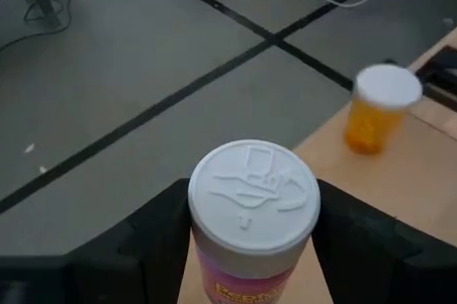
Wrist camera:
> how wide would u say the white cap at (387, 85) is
4.5 centimetres
